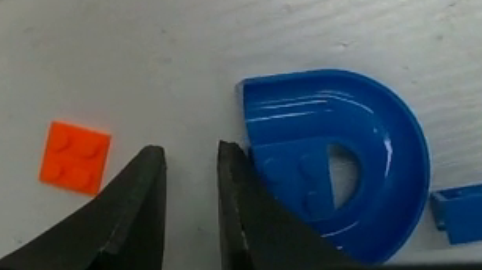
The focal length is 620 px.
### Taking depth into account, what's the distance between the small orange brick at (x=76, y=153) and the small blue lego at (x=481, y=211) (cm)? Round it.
Roughly 10 centimetres.

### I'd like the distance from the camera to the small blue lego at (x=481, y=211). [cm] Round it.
Roughly 13 centimetres.

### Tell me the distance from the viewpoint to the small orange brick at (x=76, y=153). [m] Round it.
Roughly 0.16 metres.

